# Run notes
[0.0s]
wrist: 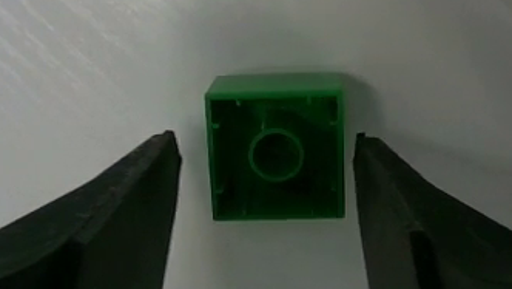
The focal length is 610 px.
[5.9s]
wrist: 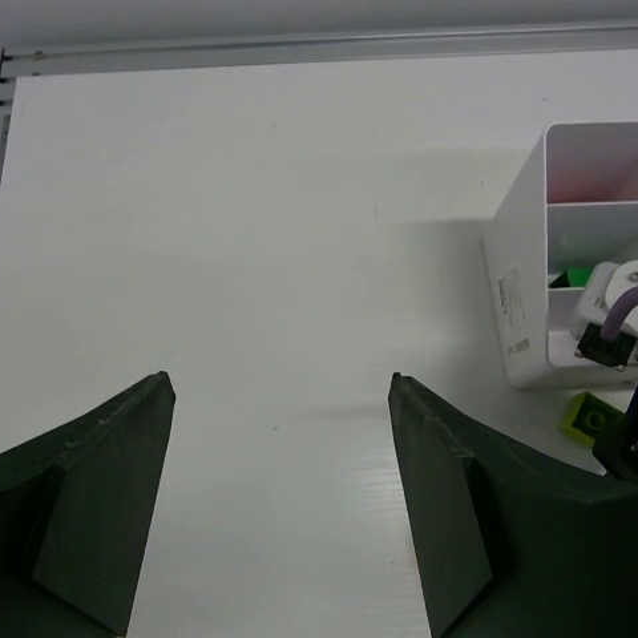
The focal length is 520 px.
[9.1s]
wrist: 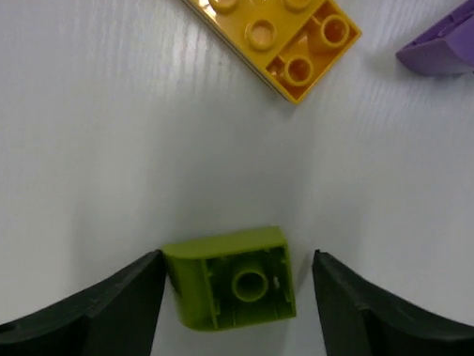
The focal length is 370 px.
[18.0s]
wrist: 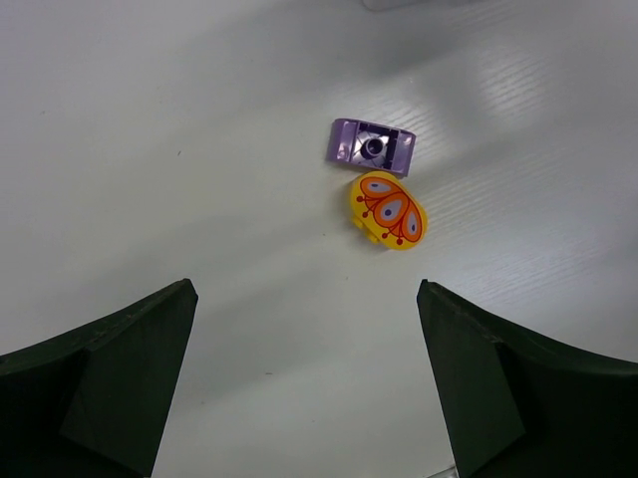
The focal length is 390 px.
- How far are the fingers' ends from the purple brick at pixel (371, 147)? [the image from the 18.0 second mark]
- 16.6 centimeters.
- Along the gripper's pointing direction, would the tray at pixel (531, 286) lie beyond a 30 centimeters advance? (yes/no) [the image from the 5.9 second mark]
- No.
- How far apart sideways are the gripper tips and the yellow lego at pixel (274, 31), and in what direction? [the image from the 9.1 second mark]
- Right: 1.3 centimeters.
